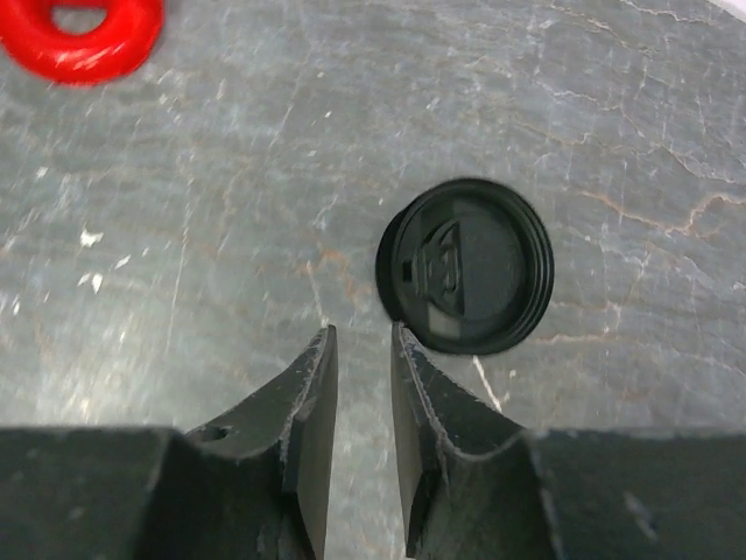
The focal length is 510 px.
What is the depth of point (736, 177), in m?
0.35
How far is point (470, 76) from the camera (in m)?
0.33
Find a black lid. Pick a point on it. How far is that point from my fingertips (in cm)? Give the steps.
Where the fingertips would meet: at (364, 338), depth ≈ 15.0 cm
Black lid: at (463, 257), depth ≈ 26.9 cm
Forward = object depth - fingertip depth = 26.9 - 15.0 = 11.9 cm
Right of the fingertips ≈ 5.2 cm
Down from the fingertips ≈ -3.0 cm
Total distance = sqrt(forward^2 + right^2 + down^2) = sqrt(11.9^2 + 5.2^2 + (-3.0)^2) = 13.3 cm
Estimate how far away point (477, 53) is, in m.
0.33
